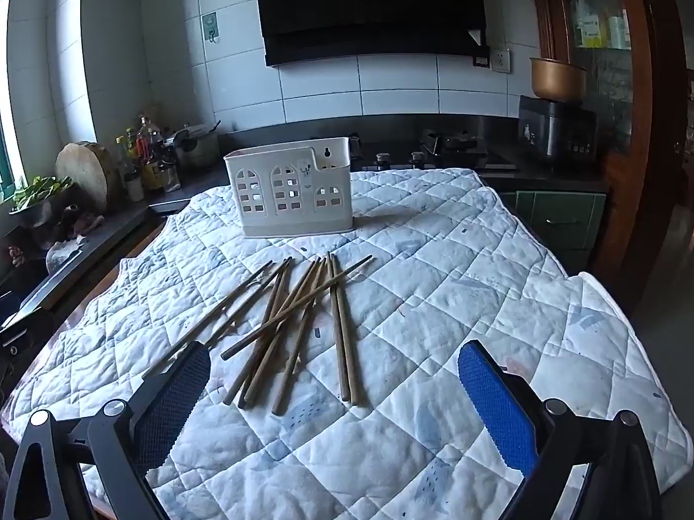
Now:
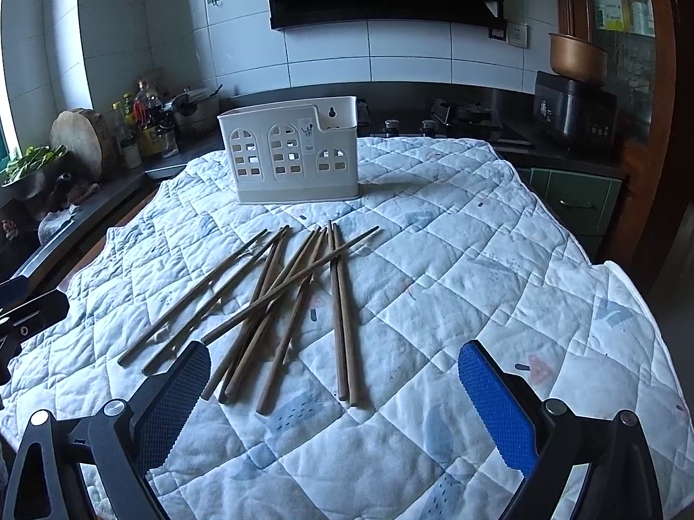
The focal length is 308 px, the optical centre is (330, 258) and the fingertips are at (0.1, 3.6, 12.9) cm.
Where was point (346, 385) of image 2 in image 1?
[347, 389]
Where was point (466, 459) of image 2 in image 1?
[453, 445]
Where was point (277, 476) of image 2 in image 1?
[292, 465]
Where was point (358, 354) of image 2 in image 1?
[357, 363]
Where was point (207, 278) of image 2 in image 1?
[220, 304]
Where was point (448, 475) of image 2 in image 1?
[438, 459]
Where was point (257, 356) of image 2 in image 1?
[270, 368]
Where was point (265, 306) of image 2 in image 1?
[275, 326]
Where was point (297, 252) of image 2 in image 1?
[300, 280]
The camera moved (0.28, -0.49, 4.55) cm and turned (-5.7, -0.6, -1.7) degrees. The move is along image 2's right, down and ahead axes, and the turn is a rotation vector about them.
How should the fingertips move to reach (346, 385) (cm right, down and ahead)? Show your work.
Match in image 1: (347, 389)
Lens distortion: small
With the camera's turn undone = (347, 389) rotated by (5.7, 0.6, 1.7) degrees = (346, 355)
Shift in y = 355 − 385 = -30 px
Pixels from centre = 355 − 258 = 97 px
Depth = (focal length × move down − pixels from centre × move ahead) / shift = (308 × (-0.49) − 97 × 4.55) / (-30) = (-150.92 − 441.35) / (-30) = -592.27 / (-30) = 19.7 cm
Right of the camera ≈ 1.0 cm
Down from the camera ≈ 8.7 cm
Offset = (right, down, depth) − fingertips = (1.0, 8.7, 19.7) − (0.1, 3.6, 12.9) = (0.9, 5.1, 6.8) cm
Would the fingertips close on that exact spot? no
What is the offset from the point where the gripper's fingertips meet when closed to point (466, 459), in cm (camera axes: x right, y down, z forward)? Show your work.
Match in image 1: (453, 445)
Lens distortion: too large to triangulate
Estimated depth ≈ 14.9 cm
Right of the camera ≈ 8.5 cm
Down from the camera ≈ 12.7 cm
Offset = (right, down, depth) − fingertips = (8.5, 12.7, 14.9) − (0.1, 3.6, 12.9) = (8.4, 9.1, 2.0) cm
Would the fingertips close on that exact spot? no
